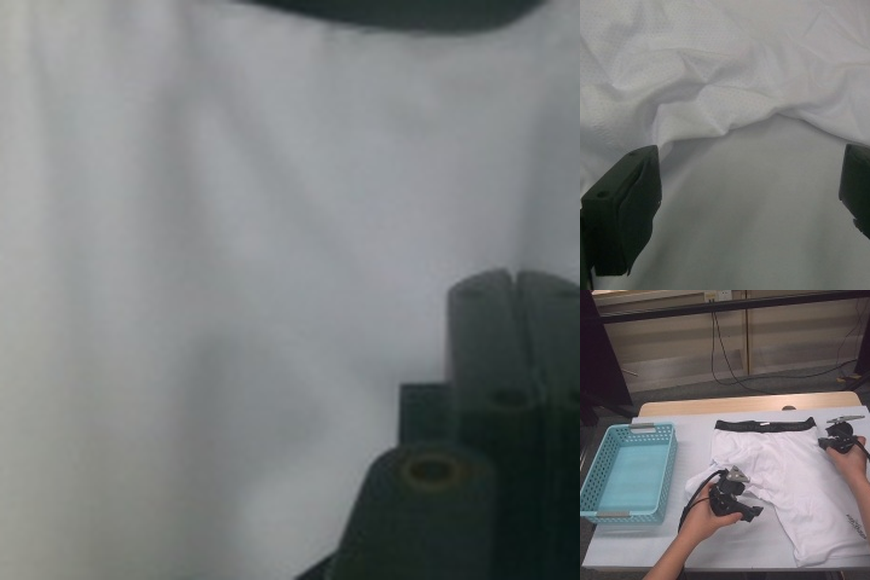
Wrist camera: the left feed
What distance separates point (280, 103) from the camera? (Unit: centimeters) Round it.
13 centimeters

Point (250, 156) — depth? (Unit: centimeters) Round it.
13 centimeters

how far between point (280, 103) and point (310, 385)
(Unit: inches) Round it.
2 inches

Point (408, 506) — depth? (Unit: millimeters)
65 millimeters

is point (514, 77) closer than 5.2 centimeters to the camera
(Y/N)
N

